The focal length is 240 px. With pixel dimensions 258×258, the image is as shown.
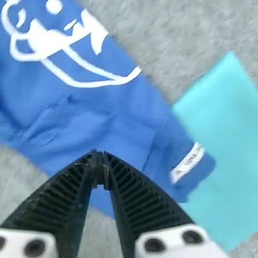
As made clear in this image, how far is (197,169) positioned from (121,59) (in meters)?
0.114

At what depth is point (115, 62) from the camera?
0.668 ft

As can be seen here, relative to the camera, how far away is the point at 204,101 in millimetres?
235

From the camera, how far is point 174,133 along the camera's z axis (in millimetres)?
213

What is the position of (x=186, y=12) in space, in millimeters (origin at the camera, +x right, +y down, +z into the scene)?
(52, -104, 221)

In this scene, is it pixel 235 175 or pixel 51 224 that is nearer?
pixel 51 224

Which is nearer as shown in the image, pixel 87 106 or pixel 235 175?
pixel 87 106

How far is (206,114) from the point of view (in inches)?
9.42

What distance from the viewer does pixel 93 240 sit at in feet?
0.887

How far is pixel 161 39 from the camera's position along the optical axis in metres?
0.223

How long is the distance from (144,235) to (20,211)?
46 millimetres

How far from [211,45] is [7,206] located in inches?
9.97

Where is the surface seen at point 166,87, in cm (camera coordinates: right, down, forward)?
(3.6, -4.0, 23.7)

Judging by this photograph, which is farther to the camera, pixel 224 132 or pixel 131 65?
pixel 224 132

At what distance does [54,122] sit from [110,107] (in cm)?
5.1

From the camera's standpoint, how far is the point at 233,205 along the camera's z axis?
265 millimetres

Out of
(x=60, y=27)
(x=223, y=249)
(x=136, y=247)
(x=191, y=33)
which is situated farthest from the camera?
(x=223, y=249)

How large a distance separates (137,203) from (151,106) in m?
0.128

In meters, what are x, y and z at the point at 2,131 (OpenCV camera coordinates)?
(-0.107, 0.002, 0.201)

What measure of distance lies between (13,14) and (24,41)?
0.021 meters

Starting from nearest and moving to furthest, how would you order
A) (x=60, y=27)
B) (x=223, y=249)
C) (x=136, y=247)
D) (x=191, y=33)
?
(x=136, y=247) → (x=60, y=27) → (x=191, y=33) → (x=223, y=249)

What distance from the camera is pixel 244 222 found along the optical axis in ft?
0.882

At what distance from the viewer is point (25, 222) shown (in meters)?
0.083
